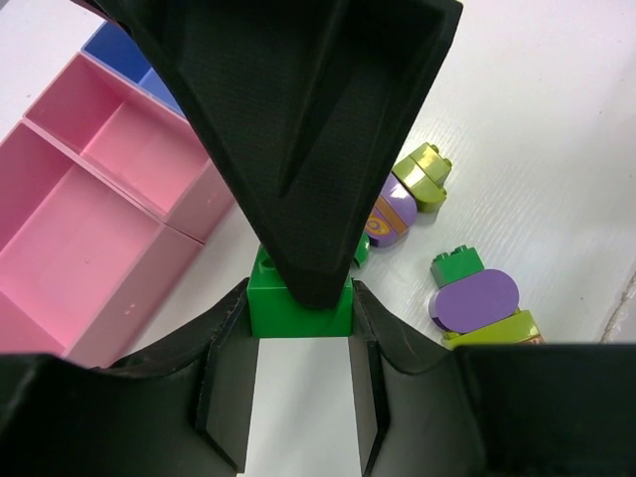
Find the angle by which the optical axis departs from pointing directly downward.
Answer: 14°
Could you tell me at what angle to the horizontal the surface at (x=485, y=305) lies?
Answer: 0°
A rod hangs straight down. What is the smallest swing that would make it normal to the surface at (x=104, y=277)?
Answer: 1°
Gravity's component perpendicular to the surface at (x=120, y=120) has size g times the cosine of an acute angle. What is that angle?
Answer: 4°
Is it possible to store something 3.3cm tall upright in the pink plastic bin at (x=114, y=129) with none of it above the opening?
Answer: Yes
